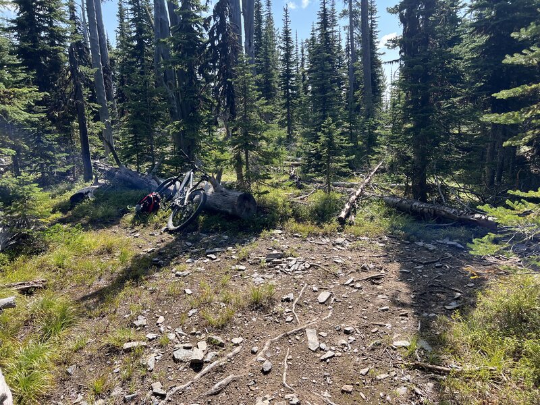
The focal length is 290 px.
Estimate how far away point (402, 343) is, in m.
4.29
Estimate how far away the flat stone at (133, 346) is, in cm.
446.9
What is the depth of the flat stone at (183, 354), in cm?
429.7
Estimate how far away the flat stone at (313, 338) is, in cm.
449.6
